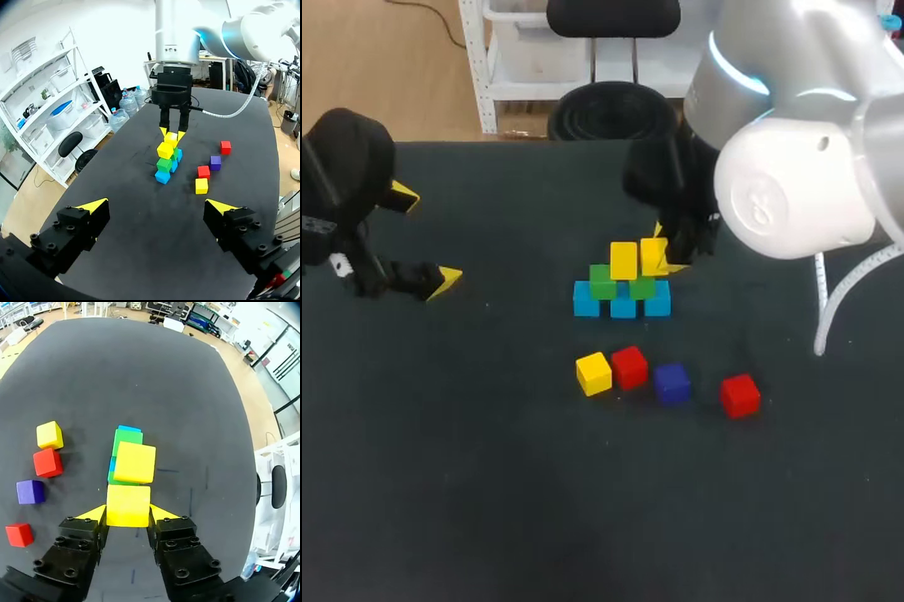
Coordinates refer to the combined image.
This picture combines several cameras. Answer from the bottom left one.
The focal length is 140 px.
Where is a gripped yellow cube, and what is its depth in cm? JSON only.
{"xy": [128, 504], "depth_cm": 9.7}
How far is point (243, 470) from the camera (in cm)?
23.5
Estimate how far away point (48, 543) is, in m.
0.148
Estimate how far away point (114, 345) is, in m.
0.265
